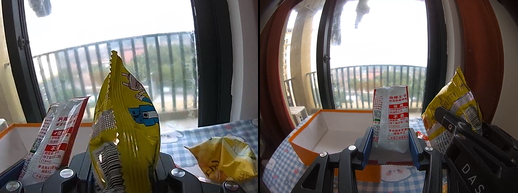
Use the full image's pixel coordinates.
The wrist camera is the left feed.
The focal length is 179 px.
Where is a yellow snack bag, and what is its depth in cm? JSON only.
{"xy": [124, 142], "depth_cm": 8.0}
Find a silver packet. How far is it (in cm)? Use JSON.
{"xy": [57, 142], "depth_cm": 15.0}
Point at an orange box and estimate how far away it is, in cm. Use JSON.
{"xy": [3, 153], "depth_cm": 38.8}
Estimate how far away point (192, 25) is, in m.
0.60
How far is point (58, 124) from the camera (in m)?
0.17
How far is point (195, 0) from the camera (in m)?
0.53
